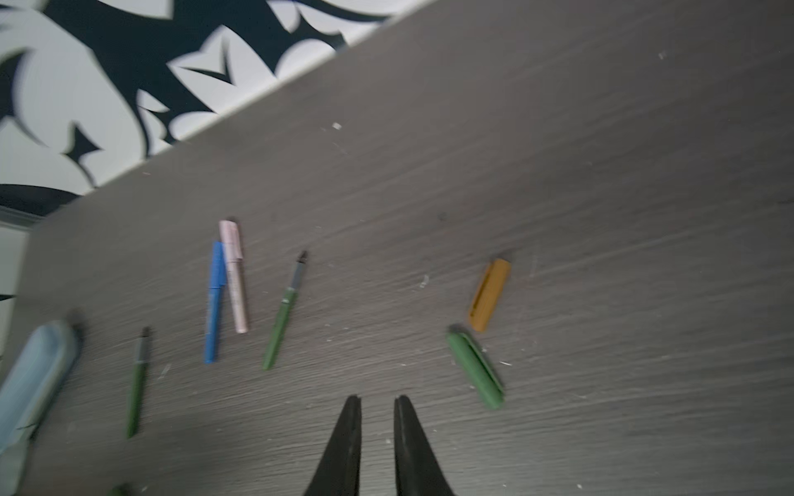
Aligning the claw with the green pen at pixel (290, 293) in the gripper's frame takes 10.2 cm left and 8.6 cm down.
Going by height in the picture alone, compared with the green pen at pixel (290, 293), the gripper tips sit lower.
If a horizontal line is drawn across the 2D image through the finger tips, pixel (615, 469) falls below it.
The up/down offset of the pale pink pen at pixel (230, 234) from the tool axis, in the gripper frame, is 5.4 cm down.
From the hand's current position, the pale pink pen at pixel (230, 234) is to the left.
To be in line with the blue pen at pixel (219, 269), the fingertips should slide 20.9 cm left.
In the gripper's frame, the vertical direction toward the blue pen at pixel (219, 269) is down.
